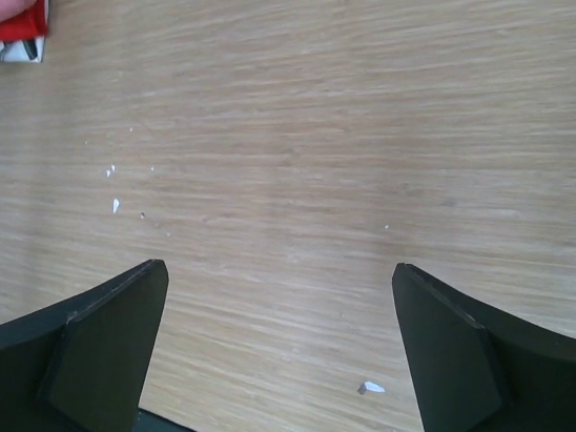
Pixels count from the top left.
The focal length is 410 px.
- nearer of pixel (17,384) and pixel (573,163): Pixel (17,384)
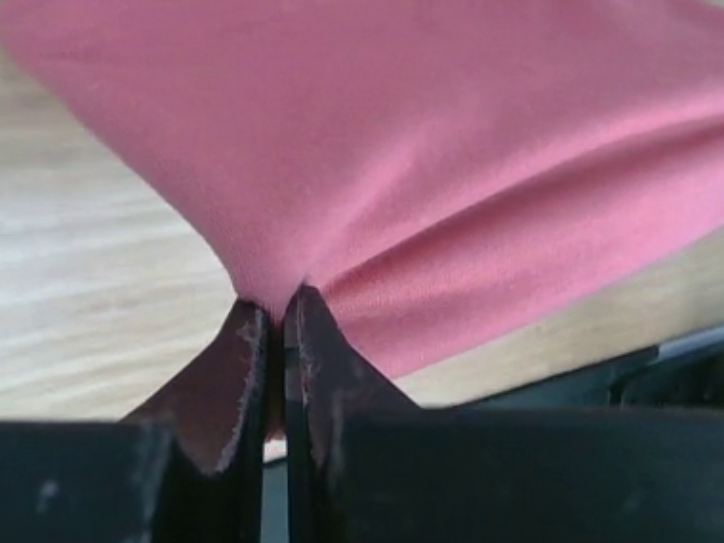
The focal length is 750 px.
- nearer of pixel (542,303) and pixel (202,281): Pixel (542,303)
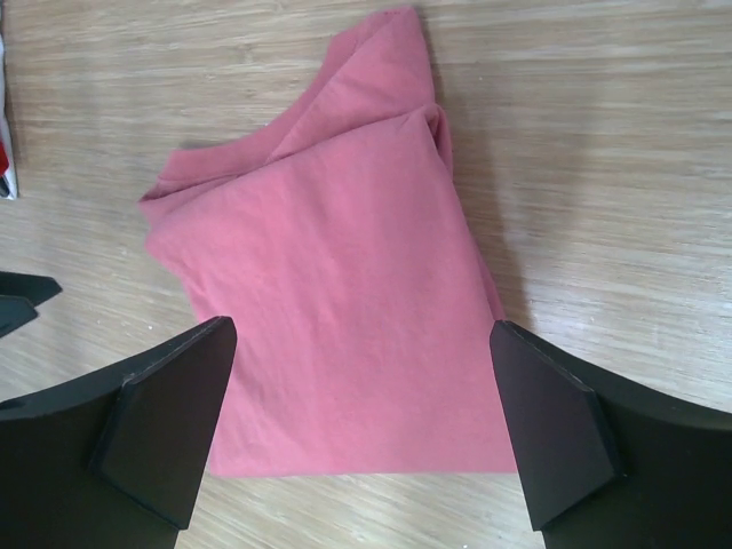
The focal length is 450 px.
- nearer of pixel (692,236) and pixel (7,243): Pixel (692,236)
